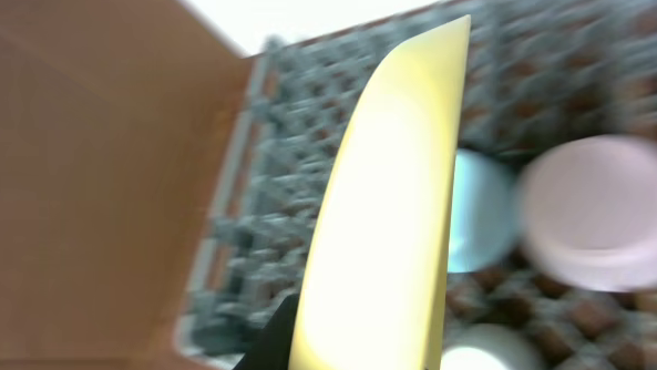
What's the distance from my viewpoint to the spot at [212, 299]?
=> Around 45.3 cm.
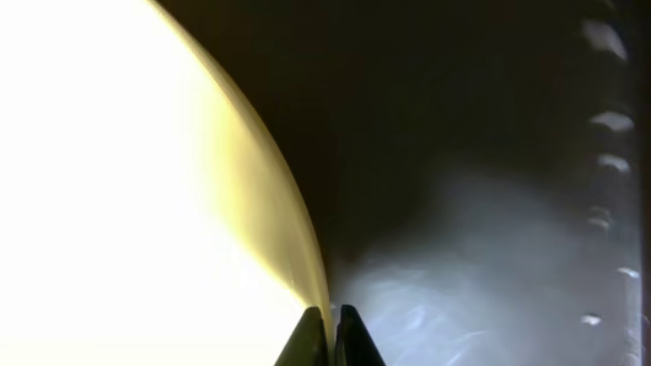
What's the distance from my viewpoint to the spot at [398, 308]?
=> Around 10.9 cm.
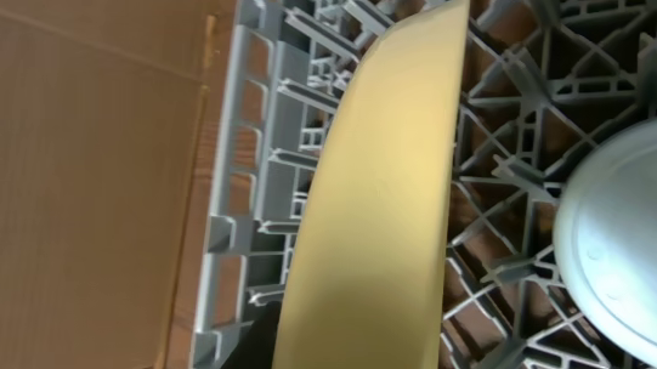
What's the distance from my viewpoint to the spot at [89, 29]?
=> Around 40.7 cm.
